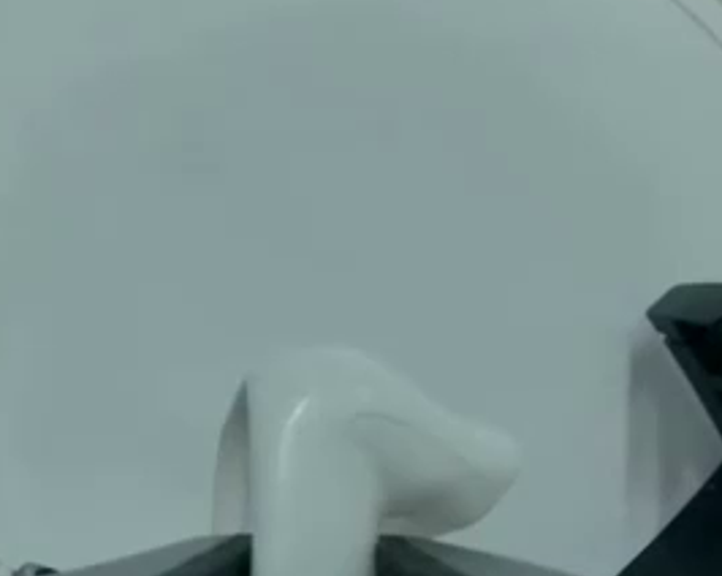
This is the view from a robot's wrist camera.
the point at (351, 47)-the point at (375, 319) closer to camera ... point at (375, 319)
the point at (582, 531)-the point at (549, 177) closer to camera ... point at (582, 531)
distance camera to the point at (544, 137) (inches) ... 14.4
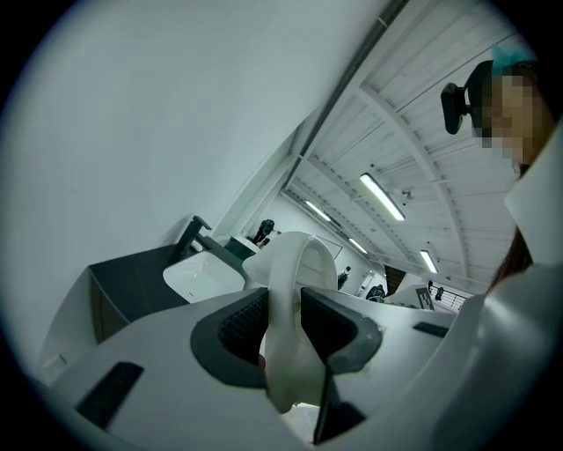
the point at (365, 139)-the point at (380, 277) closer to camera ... point at (365, 139)
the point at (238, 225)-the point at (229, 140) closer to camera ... point at (229, 140)
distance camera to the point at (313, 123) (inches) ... 61.3
